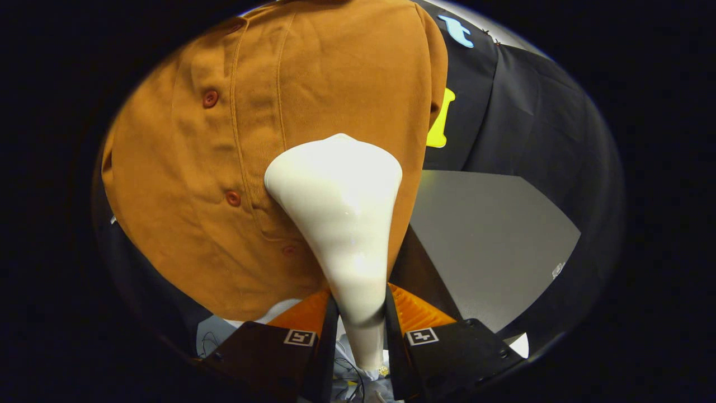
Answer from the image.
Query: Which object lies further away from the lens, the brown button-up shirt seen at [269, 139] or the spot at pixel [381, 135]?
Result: spot at pixel [381, 135]
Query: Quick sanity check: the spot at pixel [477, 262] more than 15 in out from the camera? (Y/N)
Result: N
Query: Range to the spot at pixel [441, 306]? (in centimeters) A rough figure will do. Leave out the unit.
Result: 15
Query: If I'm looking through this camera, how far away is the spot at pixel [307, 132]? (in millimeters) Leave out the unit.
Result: 120
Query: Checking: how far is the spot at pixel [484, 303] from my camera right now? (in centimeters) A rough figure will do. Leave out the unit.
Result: 13
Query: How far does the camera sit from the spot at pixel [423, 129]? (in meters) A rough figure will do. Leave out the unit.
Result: 0.14
